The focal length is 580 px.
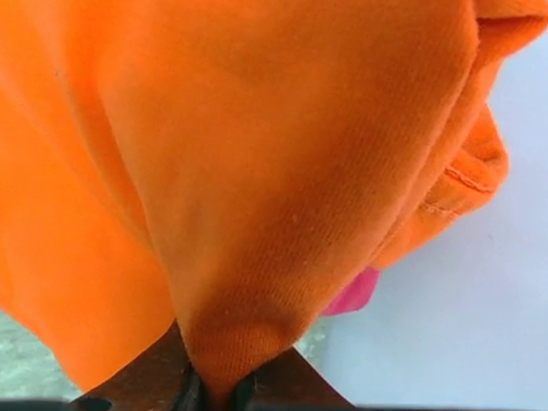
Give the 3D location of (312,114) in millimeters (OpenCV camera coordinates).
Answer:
(7, -16, 99)

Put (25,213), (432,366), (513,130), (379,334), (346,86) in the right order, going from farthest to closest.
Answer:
1. (379,334)
2. (432,366)
3. (513,130)
4. (25,213)
5. (346,86)

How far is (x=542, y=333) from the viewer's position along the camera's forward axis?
0.360 metres

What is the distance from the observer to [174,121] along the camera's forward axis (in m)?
0.115

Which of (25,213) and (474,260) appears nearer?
(25,213)

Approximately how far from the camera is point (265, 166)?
10.0 centimetres

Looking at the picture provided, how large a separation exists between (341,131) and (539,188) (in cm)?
32.0

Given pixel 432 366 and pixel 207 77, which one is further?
pixel 432 366

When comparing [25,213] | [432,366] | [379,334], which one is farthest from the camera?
[379,334]

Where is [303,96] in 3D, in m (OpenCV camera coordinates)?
(0.005, -0.019, 0.101)

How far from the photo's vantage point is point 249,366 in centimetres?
9.0

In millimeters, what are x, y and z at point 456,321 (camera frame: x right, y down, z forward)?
(129, 82, 405)

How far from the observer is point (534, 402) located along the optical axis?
35.9 cm

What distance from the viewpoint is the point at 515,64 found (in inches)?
15.60

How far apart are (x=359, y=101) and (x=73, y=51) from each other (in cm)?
7.4

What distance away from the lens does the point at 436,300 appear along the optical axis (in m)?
0.420

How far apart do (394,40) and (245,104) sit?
0.029 metres

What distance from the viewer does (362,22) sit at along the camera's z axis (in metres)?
0.098

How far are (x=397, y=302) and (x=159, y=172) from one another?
1.177ft

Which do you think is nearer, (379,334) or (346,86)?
(346,86)

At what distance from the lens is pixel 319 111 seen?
3.88 inches

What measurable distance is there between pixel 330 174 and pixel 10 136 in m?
0.169

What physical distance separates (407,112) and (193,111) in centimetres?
4.2
